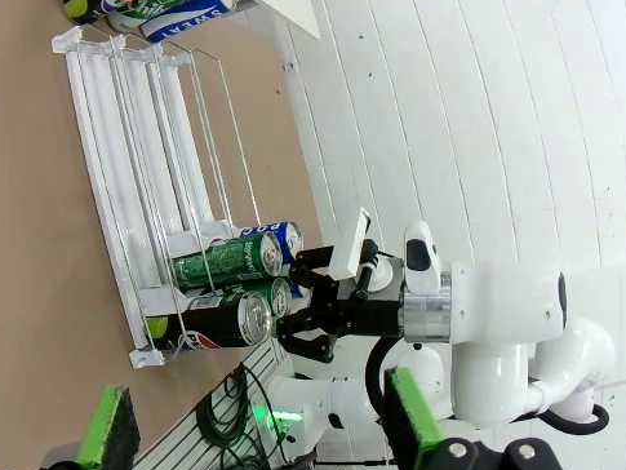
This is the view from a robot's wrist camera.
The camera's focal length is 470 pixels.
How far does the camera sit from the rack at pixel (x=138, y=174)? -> I'd say 0.5 meters.
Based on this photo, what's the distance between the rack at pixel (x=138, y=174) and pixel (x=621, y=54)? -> The distance is about 2.1 meters.
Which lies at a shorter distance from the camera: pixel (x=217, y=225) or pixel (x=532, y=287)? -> Pixel (x=532, y=287) is closest.
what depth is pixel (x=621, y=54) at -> Maybe 1.6 meters.
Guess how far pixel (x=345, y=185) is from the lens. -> That's 2.1 meters.
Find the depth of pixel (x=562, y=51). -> I'd estimate 1.7 meters.
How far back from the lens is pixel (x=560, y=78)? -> That's 1.7 meters.
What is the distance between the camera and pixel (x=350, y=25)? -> Roughly 1.9 meters from the viewpoint.
